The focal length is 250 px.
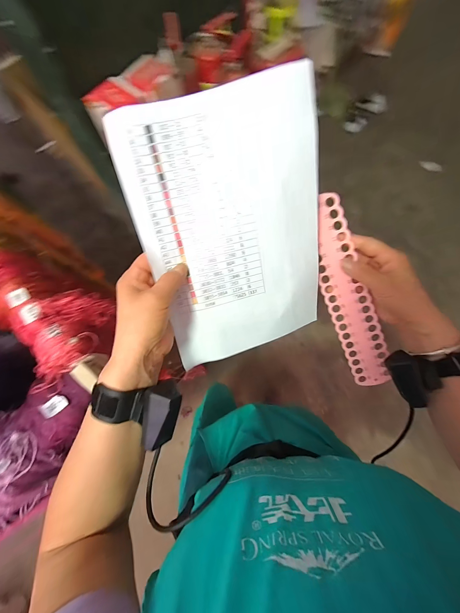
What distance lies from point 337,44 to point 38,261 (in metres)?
2.461

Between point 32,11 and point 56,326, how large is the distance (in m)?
0.882

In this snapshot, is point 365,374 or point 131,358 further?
point 365,374

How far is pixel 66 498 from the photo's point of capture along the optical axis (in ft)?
0.826

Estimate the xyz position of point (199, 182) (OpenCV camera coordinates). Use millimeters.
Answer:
(-34, -136, 269)

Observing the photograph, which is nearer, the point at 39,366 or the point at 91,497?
the point at 91,497

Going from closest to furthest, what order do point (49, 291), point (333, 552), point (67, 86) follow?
point (333, 552)
point (49, 291)
point (67, 86)

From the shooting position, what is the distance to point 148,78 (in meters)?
0.886

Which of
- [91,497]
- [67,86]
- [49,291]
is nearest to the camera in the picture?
[91,497]

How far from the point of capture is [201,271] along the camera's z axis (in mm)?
296

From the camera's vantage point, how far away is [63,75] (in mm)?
780

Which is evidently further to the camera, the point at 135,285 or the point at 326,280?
the point at 326,280

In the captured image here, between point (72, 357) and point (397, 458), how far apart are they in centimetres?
148.6

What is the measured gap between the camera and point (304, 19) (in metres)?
1.685

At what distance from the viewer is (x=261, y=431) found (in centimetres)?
40.6

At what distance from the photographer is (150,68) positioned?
90.3 centimetres

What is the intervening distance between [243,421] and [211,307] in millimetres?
243

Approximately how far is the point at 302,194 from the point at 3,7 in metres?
1.075

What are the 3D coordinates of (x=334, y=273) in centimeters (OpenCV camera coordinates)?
(14.8, -4.7, 34.9)

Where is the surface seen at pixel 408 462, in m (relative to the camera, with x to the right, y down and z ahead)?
(0.850, 0.740, 1.171)

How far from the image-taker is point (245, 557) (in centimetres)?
17.9

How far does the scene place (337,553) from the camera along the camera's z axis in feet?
0.588

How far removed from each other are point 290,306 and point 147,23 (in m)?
1.182
